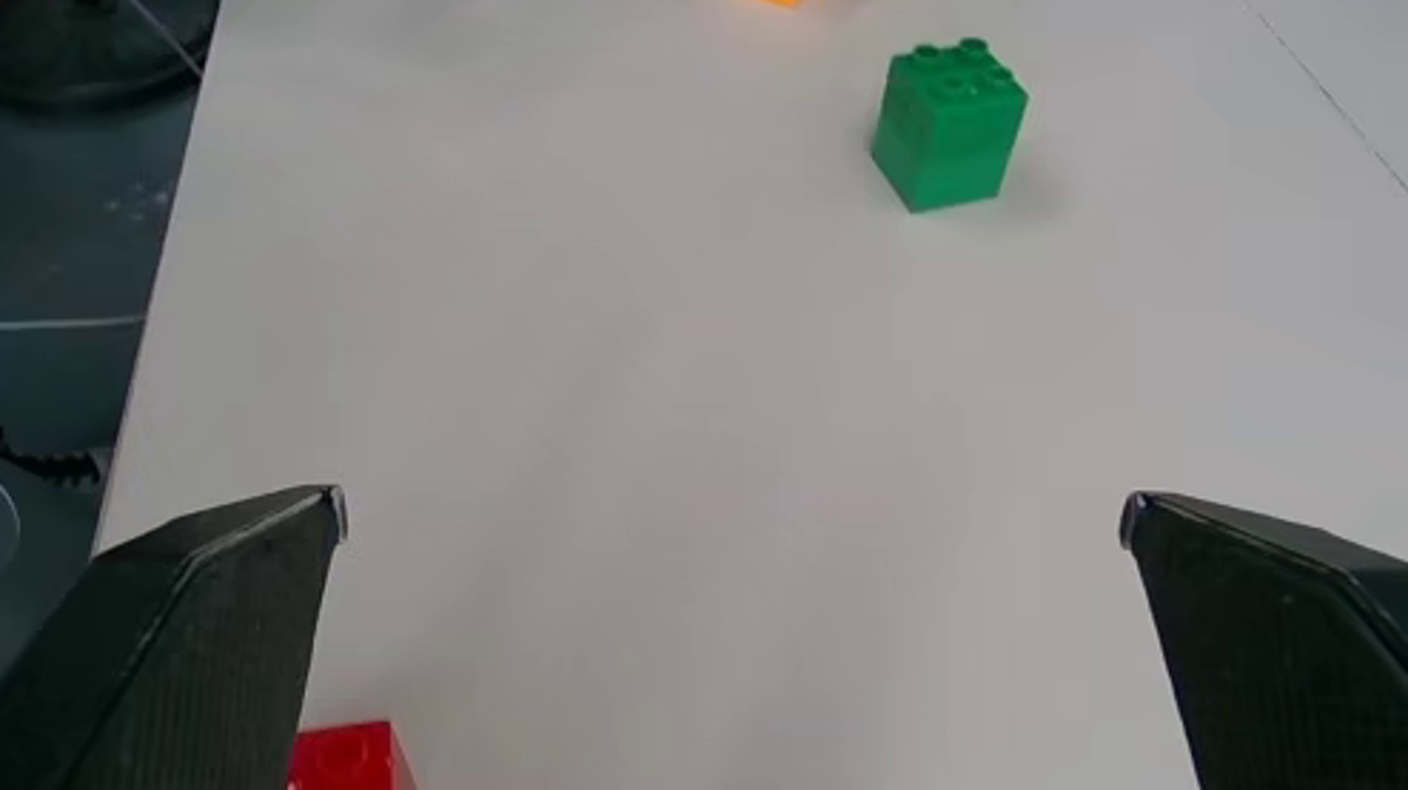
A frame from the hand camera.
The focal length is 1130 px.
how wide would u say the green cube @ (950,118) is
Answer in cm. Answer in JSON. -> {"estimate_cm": 3.9}
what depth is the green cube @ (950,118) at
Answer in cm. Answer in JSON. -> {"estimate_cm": 31.8}
